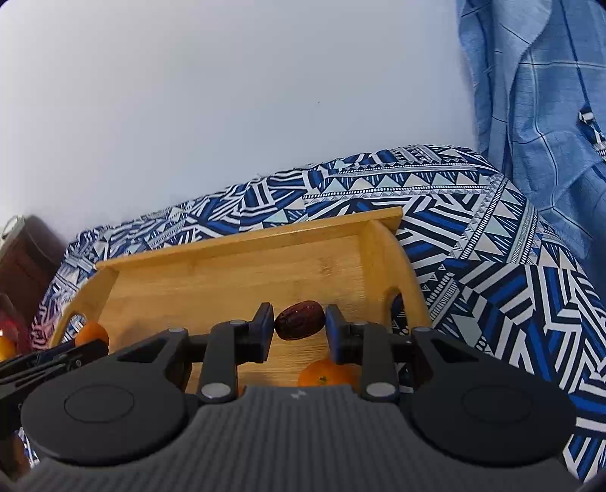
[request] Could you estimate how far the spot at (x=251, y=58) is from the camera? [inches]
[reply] 12.6 inches
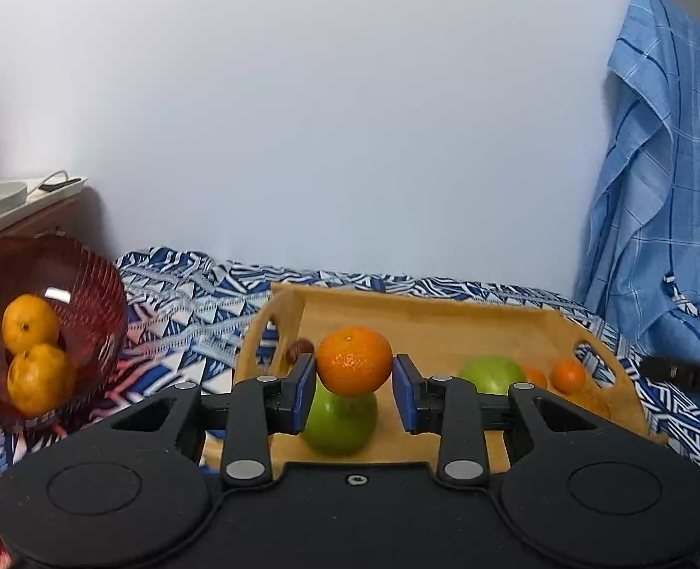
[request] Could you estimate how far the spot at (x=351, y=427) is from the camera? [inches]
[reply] 8.5 inches
